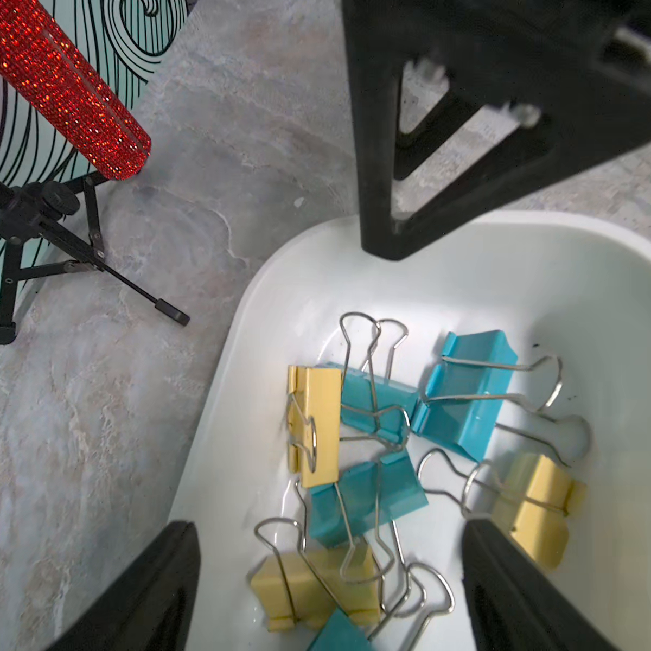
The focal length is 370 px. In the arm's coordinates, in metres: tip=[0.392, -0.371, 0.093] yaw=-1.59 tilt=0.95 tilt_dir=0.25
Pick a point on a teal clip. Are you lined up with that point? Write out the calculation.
Teal clip: pixel (397, 486)
Going straight down, the gripper lands at: (391, 527)
Gap right in the image: about 0.006 m
Gap up in the image: about 0.015 m
Image right, in the arm's axes = (cos(yaw), sin(yaw)) = (cos(-1.59), sin(-1.59)) = (-0.019, -1.000)
Image up, in the arm's axes = (-sin(yaw), cos(yaw)) = (1.000, -0.019)
Move = gap right * image right + gap up * image up = 0.006 * (-0.019, -1.000) + 0.015 * (1.000, -0.019) = (0.015, -0.006) m
New position = tip + move = (0.392, -0.371) + (0.015, -0.006) = (0.407, -0.377) m
Length of the move = sqrt(0.015^2 + (-0.006)^2) = 0.016 m
Lined up (within 0.02 m)? 0.016 < 0.02, so yes
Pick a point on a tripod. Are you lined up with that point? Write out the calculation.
Tripod: pixel (39, 199)
Going straight down, the gripper lands at: (391, 527)
Gap right in the image: about -0.210 m
Gap up in the image: about 0.185 m
Image right, in the arm's axes = (cos(yaw), sin(yaw)) = (cos(-1.59), sin(-1.59)) = (-0.019, -1.000)
Image up, in the arm's axes = (-sin(yaw), cos(yaw)) = (1.000, -0.019)
Move = gap right * image right + gap up * image up = -0.210 * (-0.019, -1.000) + 0.185 * (1.000, -0.019) = (0.189, 0.206) m
New position = tip + move = (0.392, -0.371) + (0.189, 0.206) = (0.581, -0.165) m
Length of the move = sqrt(0.189^2 + 0.206^2) = 0.280 m
Lined up (within 0.02 m)? 0.280 >= 0.02, so no
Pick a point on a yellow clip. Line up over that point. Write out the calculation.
Yellow clip: pixel (314, 385)
Going straight down, the gripper lands at: (391, 527)
Gap right in the image: about -0.028 m
Gap up in the image: about 0.057 m
Image right, in the arm's axes = (cos(yaw), sin(yaw)) = (cos(-1.59), sin(-1.59)) = (-0.019, -1.000)
Image up, in the arm's axes = (-sin(yaw), cos(yaw)) = (1.000, -0.019)
Move = gap right * image right + gap up * image up = -0.028 * (-0.019, -1.000) + 0.057 * (1.000, -0.019) = (0.058, 0.027) m
New position = tip + move = (0.392, -0.371) + (0.058, 0.027) = (0.450, -0.344) m
Length of the move = sqrt(0.058^2 + 0.027^2) = 0.064 m
Lined up to begin with (within 0.02 m)? 0.064 >= 0.02, so no
